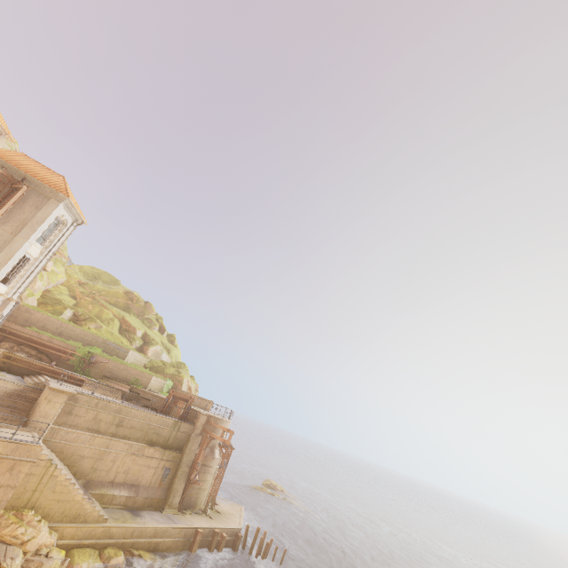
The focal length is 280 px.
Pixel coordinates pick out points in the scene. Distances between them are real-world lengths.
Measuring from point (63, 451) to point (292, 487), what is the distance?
5784cm

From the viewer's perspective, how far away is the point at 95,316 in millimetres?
33781

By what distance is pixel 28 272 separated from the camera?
2248 centimetres

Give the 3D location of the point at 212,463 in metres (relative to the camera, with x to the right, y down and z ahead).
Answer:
(-6.25, 15.73, 24.86)

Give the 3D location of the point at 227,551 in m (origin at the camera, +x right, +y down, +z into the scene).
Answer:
(-4.46, 21.20, 22.50)

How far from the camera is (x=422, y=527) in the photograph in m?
72.4

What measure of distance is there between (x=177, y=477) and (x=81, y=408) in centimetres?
935

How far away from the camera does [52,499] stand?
1512 cm

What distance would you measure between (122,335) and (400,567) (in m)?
46.1

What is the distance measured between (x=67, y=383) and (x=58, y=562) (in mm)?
10851

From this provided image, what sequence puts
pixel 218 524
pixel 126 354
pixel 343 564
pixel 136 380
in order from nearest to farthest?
pixel 218 524 < pixel 136 380 < pixel 126 354 < pixel 343 564

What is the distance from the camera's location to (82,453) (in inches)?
722

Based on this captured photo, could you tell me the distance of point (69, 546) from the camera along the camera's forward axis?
1537cm

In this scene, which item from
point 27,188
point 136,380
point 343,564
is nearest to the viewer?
point 27,188

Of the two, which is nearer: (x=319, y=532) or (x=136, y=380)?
(x=136, y=380)

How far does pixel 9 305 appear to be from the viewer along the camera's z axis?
853 inches

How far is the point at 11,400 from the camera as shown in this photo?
16.7 m

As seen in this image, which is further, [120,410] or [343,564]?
[343,564]

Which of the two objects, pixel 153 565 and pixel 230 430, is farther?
pixel 230 430

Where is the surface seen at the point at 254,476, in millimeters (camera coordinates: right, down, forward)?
(-6190, 40002, 59125)

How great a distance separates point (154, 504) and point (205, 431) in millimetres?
5753

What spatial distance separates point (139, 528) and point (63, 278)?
28.8 metres

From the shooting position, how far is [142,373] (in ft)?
90.4
